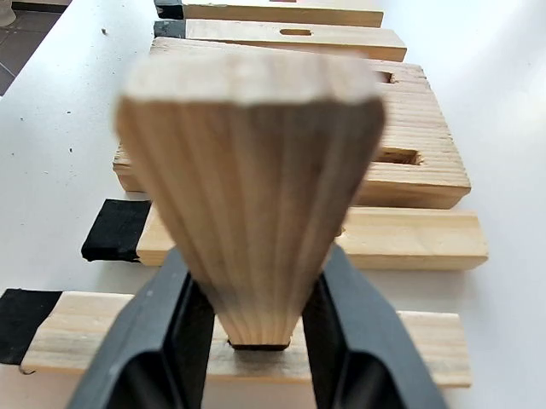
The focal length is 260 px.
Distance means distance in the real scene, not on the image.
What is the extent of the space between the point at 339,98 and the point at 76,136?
21.3cm

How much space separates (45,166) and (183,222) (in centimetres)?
18.5

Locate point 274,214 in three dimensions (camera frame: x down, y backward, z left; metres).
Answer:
(-0.001, -0.048, -0.002)

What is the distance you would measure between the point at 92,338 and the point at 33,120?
0.582 ft

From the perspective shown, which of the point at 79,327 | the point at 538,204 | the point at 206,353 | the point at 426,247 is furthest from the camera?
the point at 538,204

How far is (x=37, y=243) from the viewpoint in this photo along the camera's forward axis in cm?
15.1

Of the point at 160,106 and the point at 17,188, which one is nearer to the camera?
the point at 160,106

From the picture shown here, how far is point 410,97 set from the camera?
196mm

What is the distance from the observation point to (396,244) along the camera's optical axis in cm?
14.3

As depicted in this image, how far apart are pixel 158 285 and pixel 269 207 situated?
36 mm

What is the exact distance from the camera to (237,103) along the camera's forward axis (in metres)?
0.039

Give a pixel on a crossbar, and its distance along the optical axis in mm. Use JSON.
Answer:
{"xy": [255, 162], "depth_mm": 43}

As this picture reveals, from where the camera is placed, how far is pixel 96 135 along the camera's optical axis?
19.0cm

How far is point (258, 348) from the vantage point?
99 mm

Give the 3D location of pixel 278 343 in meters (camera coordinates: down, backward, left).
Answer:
(0.044, -0.092, -0.005)

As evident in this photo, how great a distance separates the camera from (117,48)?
0.237 metres

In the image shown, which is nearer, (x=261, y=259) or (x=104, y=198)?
(x=261, y=259)

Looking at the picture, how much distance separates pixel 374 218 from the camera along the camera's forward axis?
0.491 ft
